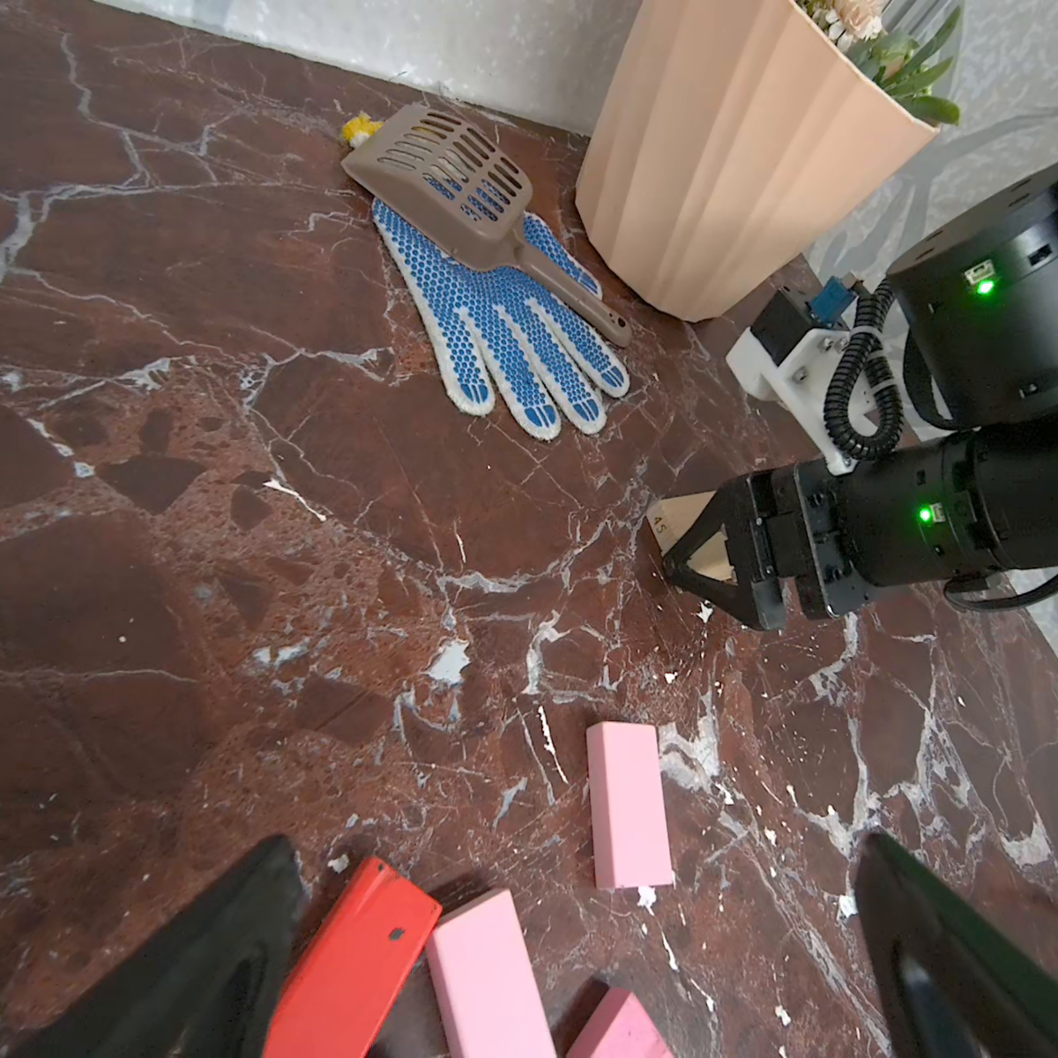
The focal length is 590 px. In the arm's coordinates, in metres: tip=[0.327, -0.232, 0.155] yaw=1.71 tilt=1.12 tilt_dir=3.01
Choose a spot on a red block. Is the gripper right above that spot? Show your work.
Red block: at (357, 962)
Spot straight below the gripper: (372, 912)
Offset right in the image ~ -0.002 m
Offset up in the image ~ -0.013 m
Image right, in the arm's axes = (cos(yaw), sin(yaw)) = (cos(1.71), sin(1.71)) = (-0.139, 0.990)
Image up, in the arm's axes = (-sin(yaw), cos(yaw)) = (-0.990, -0.139)
Move = offset right * image right + offset up * image up = -0.002 * (-0.139, 0.990) + (-0.013) * (-0.990, -0.139) = (0.013, 0.000) m
Goal = tip + move = (0.327, -0.232) + (0.013, 0.000) = (0.340, -0.232) m
Distance to move = sqrt(0.013**2 + 0.000**2) = 0.013 m
Lined up (within 0.02 m)? 0.013 < 0.02, so yes
